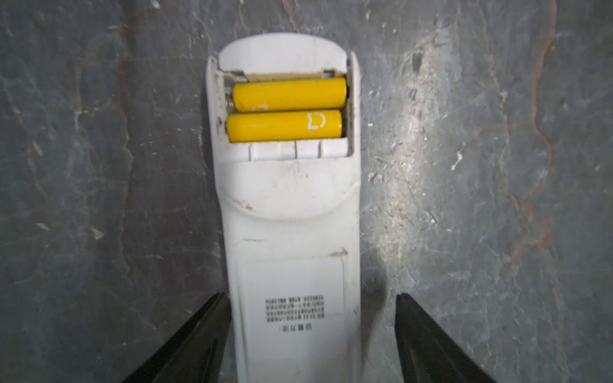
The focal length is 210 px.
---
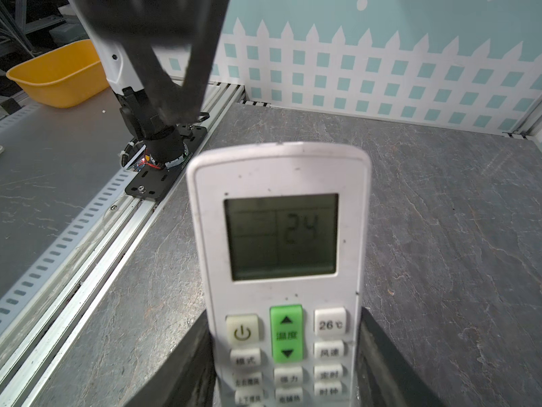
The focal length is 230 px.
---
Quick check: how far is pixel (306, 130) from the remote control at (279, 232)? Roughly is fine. 19 inches.
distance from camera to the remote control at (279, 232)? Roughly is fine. 3 inches.
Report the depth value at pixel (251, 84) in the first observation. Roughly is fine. 3 inches.
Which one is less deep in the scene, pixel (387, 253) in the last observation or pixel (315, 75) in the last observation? Pixel (387, 253) in the last observation.
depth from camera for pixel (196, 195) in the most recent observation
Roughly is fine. 3 inches.
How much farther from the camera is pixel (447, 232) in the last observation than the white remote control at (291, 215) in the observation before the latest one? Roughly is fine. 10 inches.
